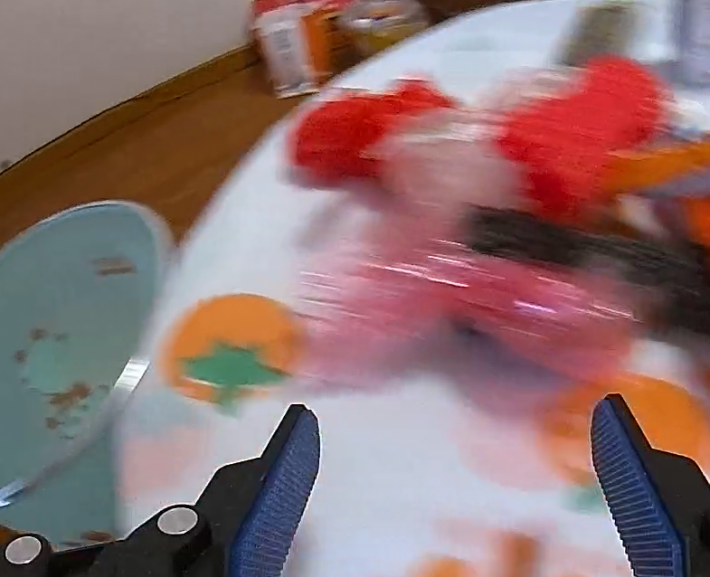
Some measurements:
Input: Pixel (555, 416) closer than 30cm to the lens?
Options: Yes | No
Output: Yes
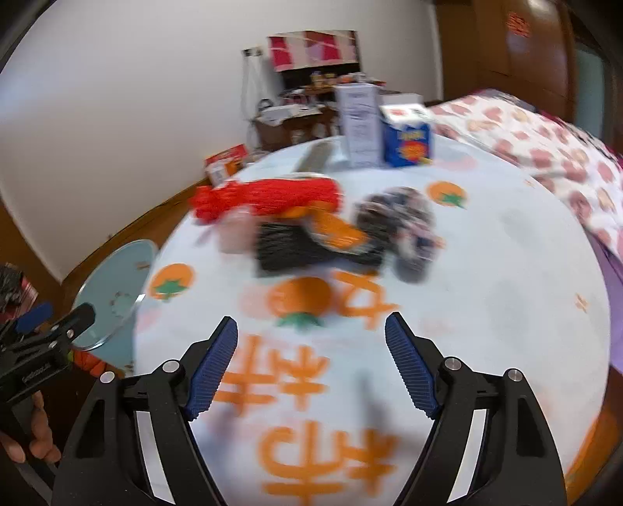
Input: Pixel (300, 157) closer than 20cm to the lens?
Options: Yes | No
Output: No
